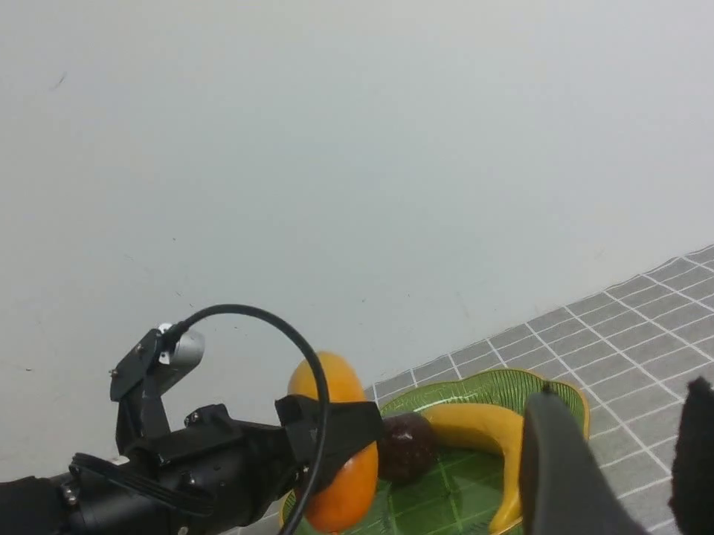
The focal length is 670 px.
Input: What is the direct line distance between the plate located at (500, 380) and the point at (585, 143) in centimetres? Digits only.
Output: 30.0
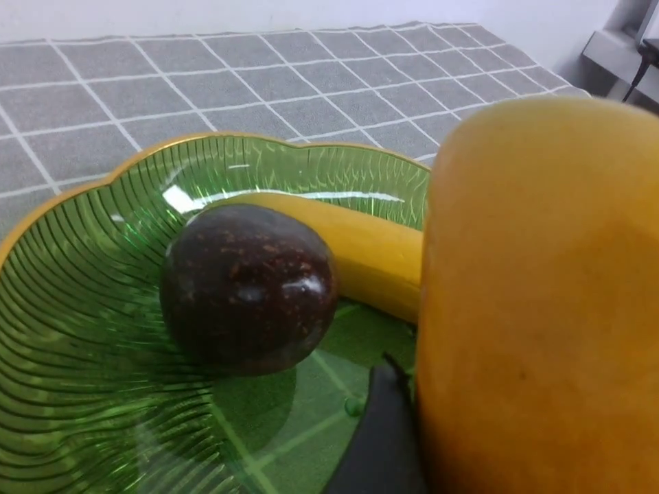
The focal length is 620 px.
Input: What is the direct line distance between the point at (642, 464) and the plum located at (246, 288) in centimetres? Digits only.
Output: 13.9
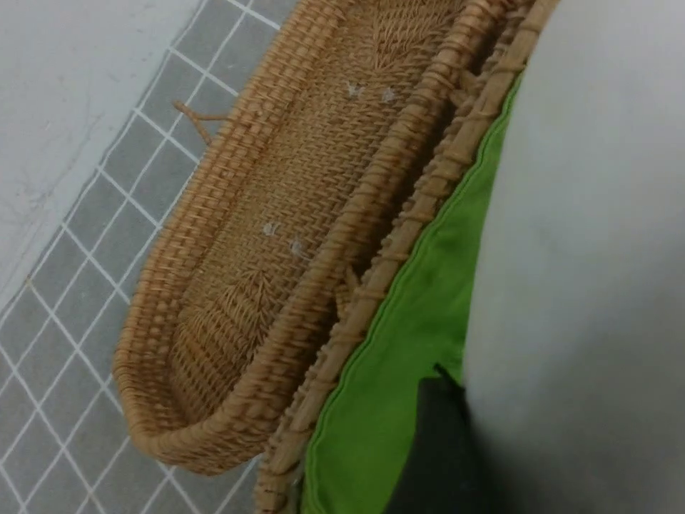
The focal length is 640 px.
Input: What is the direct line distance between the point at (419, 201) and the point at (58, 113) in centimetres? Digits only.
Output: 34.8
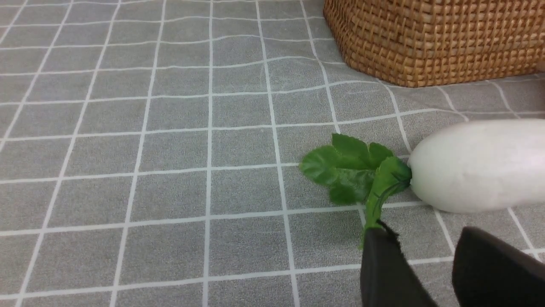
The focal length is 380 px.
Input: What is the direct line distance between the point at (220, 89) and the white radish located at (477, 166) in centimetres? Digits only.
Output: 20.7
